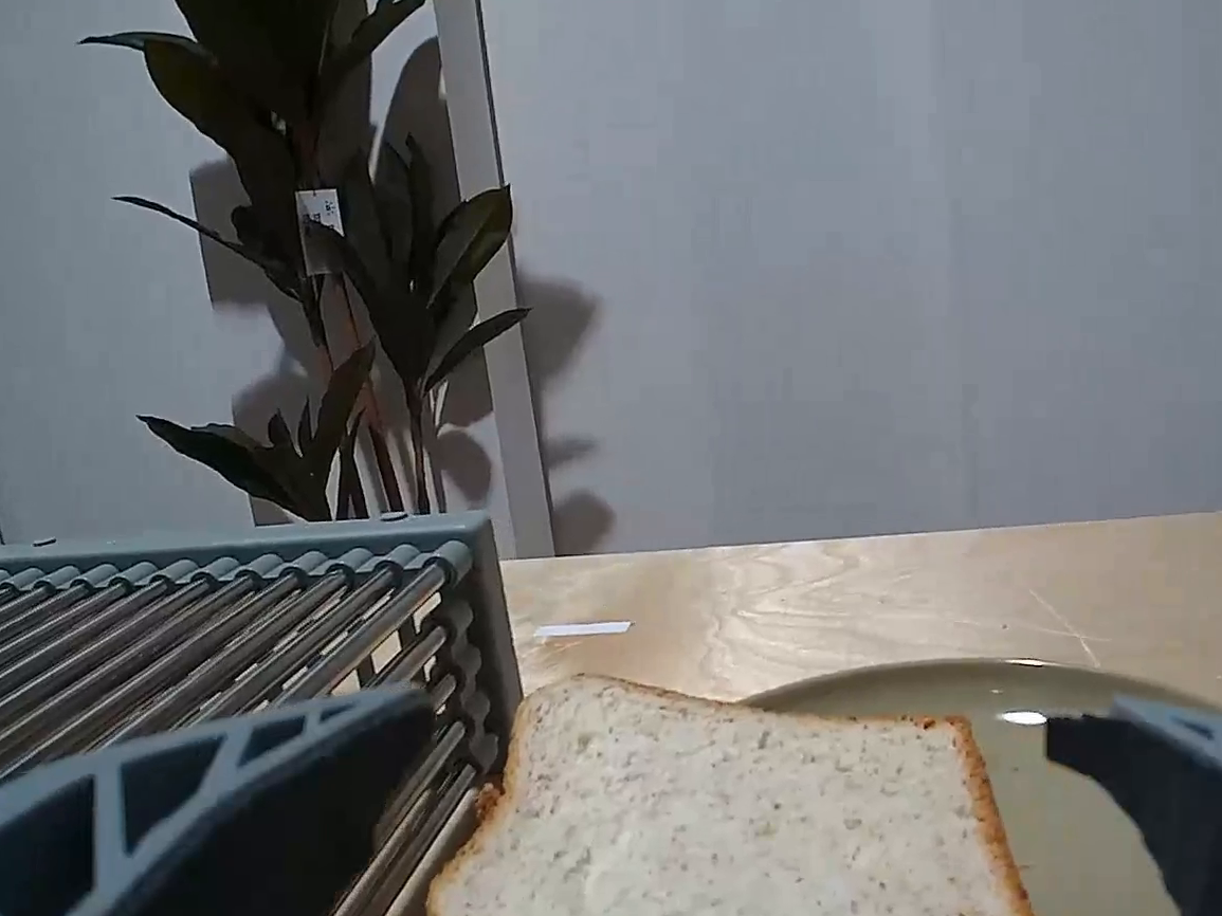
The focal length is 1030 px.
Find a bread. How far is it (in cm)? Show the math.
Pixel: (676, 873)
Edges: (469, 841), (1028, 904)
Span in the image = √((1028 − 469)² + (904 − 841)²) = 563 px
Physical span ≈ 12.7 cm
Distance from the camera = focal length × physical span / span in the image = 1030 × 12.7 / 563 = 23.2 cm
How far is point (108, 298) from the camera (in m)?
1.956
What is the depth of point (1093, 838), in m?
0.263
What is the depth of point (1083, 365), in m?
1.609
